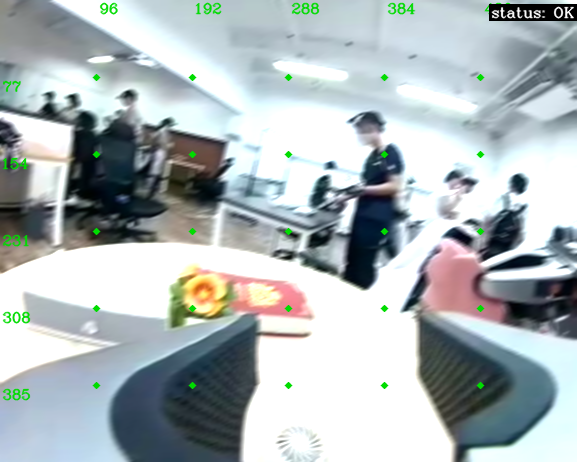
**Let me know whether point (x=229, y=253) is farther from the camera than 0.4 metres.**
yep

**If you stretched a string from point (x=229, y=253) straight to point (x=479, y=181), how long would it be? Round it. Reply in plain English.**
Estimated: 5.2 metres.

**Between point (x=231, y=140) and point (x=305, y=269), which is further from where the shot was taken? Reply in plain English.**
It's point (x=231, y=140).

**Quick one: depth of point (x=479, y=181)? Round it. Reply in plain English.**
About 4.0 metres.

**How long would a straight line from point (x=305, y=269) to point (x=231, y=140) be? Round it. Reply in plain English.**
approx 5.3 metres

